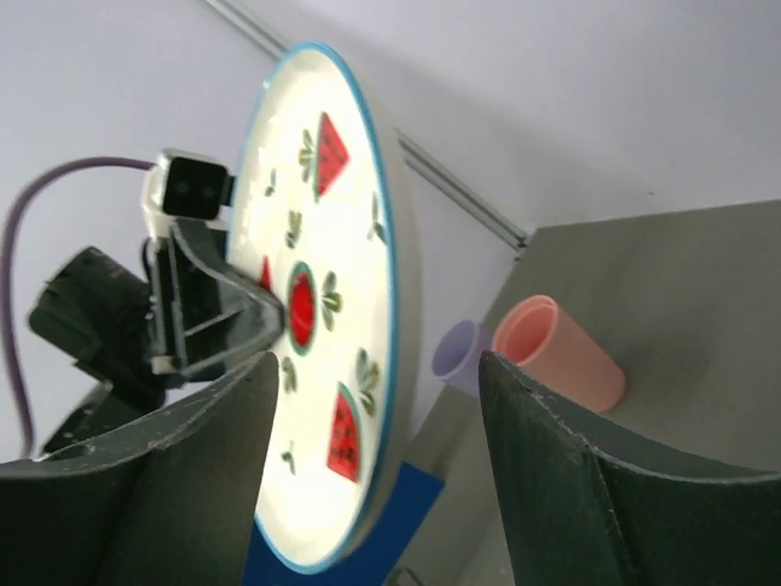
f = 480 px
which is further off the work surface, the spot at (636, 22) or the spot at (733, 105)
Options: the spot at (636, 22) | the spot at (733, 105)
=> the spot at (636, 22)
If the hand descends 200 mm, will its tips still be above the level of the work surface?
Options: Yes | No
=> Yes
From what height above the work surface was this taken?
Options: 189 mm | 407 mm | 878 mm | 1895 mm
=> 407 mm
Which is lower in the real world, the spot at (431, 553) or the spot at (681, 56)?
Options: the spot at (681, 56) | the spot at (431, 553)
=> the spot at (431, 553)
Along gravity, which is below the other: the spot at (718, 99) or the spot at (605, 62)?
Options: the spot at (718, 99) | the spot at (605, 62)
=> the spot at (718, 99)
